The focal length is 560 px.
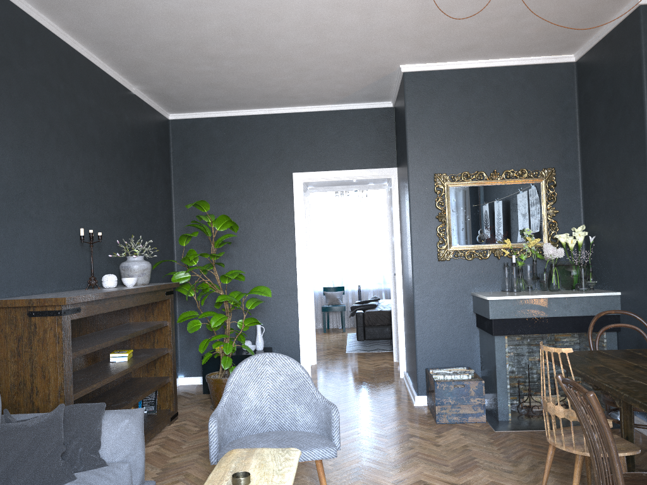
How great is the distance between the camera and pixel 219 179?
621 centimetres

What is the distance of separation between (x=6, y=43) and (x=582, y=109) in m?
4.35

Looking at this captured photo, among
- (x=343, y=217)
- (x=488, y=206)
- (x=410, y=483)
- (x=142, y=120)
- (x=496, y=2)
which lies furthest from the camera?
(x=343, y=217)

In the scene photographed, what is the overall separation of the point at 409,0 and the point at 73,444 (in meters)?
3.26

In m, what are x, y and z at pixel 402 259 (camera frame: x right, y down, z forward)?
(0.83, 0.08, 5.93)

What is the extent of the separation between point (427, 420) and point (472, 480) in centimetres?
123

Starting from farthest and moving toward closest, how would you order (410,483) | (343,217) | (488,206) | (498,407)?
(343,217) > (488,206) > (498,407) > (410,483)

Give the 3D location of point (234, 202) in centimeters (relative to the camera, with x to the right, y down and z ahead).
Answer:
(-99, -54, 620)

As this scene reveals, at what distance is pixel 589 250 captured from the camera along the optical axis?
4773 mm

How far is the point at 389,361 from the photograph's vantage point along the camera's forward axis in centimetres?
704

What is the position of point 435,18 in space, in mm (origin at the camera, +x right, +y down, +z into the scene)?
(796, -1664, 4001)

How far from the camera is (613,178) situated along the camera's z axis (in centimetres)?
428

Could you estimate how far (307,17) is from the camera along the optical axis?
390cm

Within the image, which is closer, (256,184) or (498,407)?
(498,407)

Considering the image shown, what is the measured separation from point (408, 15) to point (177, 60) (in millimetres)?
1917

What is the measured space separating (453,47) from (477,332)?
2.42m

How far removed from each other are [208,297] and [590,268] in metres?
3.84

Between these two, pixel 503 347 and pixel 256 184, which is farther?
pixel 256 184

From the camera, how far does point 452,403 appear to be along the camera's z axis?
4.34 m

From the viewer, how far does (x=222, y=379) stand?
4918mm

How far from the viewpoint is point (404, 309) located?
19.3ft

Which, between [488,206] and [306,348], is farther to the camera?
[306,348]

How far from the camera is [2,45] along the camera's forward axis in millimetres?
3273
